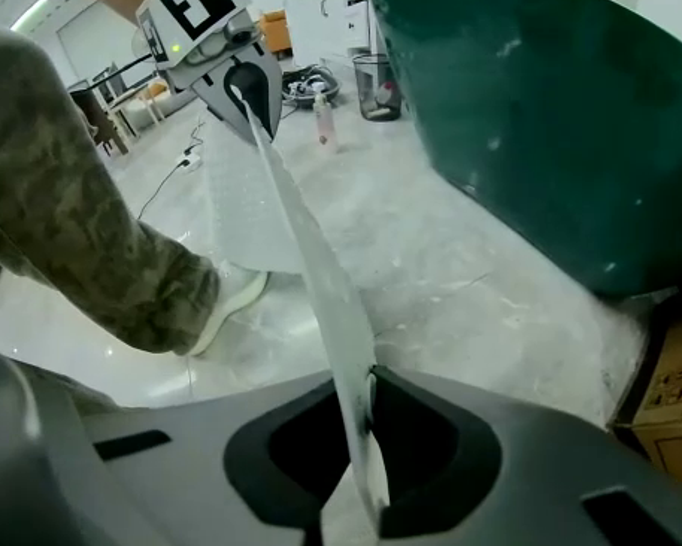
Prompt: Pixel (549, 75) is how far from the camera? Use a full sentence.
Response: Relative to the camera, pixel (549, 75) sits at a depth of 20.5 centimeters.

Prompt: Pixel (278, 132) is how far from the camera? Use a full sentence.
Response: Relative to the camera, pixel (278, 132) sits at a depth of 102.4 centimeters.

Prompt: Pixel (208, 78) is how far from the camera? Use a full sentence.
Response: Relative to the camera, pixel (208, 78) sits at a depth of 17.7 centimeters.

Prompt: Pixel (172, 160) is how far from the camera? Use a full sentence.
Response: Relative to the camera, pixel (172, 160) sits at a depth of 109.5 centimeters.

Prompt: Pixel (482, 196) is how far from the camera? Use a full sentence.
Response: Relative to the camera, pixel (482, 196) sits at a depth of 57.2 centimeters.

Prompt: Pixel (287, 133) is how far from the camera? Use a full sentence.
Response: Relative to the camera, pixel (287, 133) sits at a depth of 99.9 centimeters.

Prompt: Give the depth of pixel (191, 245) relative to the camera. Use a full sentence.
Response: The picture puts pixel (191, 245) at a depth of 70.7 centimeters.

